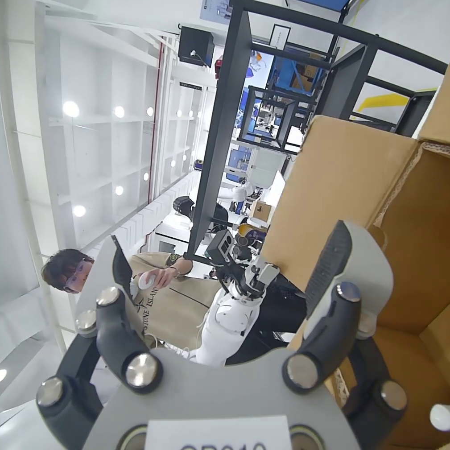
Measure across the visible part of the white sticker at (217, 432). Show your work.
Real size: about 3.1 cm
Opposite edges: (146, 432), (289, 432)
Apparent size = 289 - 146 = 143 px
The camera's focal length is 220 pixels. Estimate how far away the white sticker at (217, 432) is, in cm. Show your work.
Distance = focal length * real size / apparent size = 220 * 3.1 / 143 = 4.8 cm
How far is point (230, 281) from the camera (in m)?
0.475
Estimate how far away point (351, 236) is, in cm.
8.1
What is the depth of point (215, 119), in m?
0.598
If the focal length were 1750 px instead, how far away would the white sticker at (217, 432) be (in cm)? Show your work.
Distance = focal length * real size / apparent size = 1750 * 3.1 / 143 = 37.9 cm
